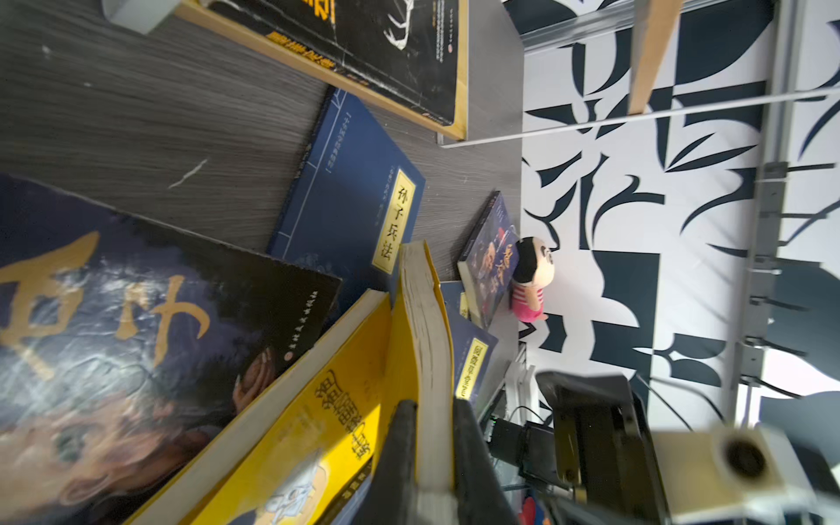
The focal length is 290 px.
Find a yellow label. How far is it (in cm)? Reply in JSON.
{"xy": [395, 221], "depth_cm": 28.0}
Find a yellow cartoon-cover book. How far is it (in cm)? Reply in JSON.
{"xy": [313, 451], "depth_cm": 18.9}
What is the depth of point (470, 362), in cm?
40.9
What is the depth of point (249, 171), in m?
0.174
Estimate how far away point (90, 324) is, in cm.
10.8
